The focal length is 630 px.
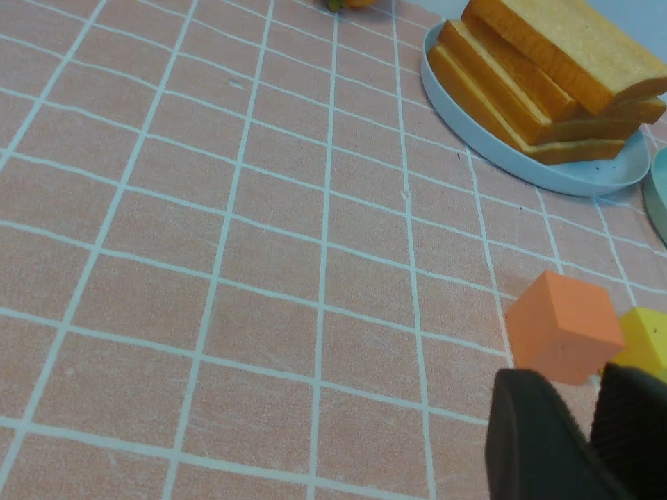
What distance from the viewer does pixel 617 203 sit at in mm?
483

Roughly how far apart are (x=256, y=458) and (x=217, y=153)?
168mm

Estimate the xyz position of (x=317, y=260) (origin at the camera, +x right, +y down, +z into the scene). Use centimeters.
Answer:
(-0.8, 0.5, 30.8)

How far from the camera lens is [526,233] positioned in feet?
1.33

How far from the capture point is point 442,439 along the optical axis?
0.27 metres

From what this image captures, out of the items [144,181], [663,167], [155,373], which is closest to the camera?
[155,373]

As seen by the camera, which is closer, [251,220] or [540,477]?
[540,477]

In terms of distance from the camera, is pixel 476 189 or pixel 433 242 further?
pixel 476 189

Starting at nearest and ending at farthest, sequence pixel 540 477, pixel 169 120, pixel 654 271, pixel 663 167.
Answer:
pixel 540 477, pixel 169 120, pixel 654 271, pixel 663 167

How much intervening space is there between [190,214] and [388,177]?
13.9 centimetres

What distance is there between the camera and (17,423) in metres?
0.20

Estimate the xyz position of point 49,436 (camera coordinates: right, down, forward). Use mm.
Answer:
(-91, 60, 200)

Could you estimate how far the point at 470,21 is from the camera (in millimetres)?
449

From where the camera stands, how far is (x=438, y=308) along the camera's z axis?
0.32 metres

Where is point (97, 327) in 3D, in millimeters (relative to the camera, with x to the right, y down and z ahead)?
(-88, 29, 233)

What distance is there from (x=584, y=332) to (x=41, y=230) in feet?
0.79

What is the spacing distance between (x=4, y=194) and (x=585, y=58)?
0.34 m

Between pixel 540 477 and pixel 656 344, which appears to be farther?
pixel 656 344

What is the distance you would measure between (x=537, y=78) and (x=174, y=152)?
9.46 inches

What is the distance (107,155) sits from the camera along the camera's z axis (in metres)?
0.30

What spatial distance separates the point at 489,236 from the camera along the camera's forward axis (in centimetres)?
38.7

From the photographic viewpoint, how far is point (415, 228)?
1.185 feet

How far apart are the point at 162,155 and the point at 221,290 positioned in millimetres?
85
